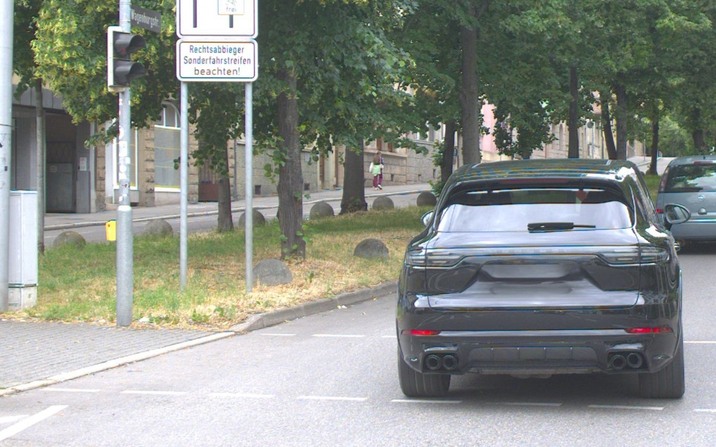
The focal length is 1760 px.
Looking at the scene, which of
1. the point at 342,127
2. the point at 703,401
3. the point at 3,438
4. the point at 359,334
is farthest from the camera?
the point at 342,127

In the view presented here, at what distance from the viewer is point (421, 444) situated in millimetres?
10504

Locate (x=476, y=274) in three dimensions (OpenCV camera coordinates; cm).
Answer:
(75, 32, 1113)

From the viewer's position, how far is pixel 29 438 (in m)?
10.8

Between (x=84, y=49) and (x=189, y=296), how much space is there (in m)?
3.20

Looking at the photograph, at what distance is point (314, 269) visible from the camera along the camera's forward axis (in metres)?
22.0

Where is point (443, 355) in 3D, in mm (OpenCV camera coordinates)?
(543, 829, 11126)

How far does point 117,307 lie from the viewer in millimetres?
18689

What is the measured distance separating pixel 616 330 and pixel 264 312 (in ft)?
24.6

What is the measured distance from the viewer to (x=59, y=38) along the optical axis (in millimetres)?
20844

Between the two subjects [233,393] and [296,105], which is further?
[296,105]

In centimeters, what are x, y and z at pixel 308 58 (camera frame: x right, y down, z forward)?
(-61, -201, 2168)

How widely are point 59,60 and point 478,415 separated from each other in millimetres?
9818

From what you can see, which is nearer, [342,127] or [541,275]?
[541,275]

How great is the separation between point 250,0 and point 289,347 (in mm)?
4880

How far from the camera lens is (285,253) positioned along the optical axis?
24299mm

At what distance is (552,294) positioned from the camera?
11.1 meters

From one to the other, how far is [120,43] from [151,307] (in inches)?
141

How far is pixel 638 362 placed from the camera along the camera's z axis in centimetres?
1130

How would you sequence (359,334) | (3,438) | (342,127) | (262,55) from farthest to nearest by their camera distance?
(342,127)
(262,55)
(359,334)
(3,438)

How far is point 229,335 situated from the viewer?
665 inches

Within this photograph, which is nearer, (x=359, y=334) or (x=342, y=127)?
(x=359, y=334)

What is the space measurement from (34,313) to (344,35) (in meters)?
5.09
